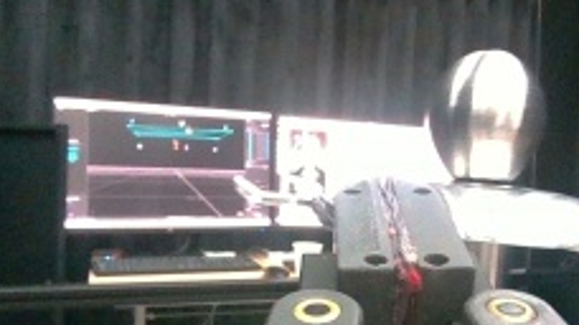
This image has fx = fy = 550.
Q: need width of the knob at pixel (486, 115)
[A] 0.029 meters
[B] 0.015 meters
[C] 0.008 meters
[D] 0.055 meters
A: [A]
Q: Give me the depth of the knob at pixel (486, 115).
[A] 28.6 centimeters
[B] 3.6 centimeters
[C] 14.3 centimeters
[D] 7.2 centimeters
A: [C]
